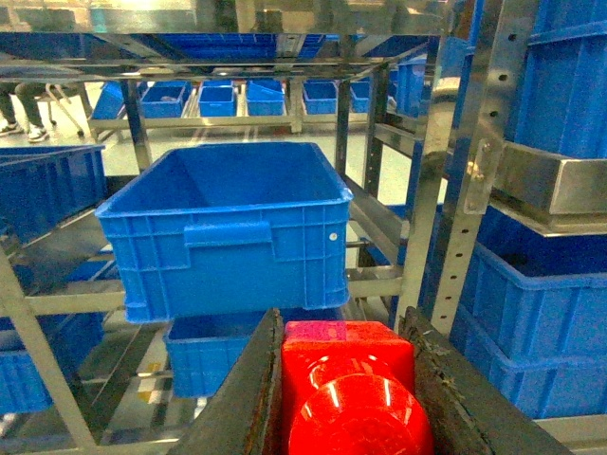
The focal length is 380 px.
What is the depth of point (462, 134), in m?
0.60
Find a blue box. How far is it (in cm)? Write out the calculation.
Location: (165, 229)
Edges: (108, 239), (347, 220)
Apparent size = √((347 − 108)² + (239 − 220)²) = 240 px
Physical size ≈ 30.3 cm
Depth = focal length × physical size ÷ apparent size = 380 × 30.3 ÷ 240 = 48.0 cm
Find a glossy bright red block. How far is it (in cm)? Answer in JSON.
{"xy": [351, 403], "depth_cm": 6.7}
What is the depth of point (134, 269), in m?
0.49
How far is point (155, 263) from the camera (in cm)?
49.2
